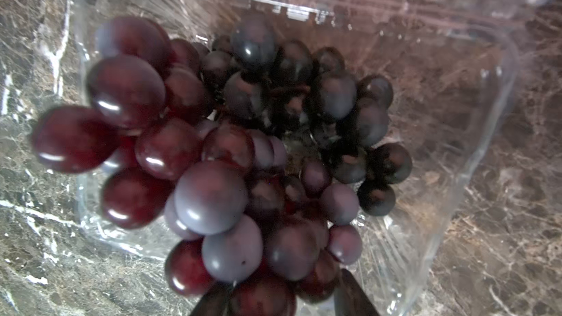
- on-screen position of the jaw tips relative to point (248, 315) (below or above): above
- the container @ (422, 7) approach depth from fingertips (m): 0.074
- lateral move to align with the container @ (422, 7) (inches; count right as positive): 2.8
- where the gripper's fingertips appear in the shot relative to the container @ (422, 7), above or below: below
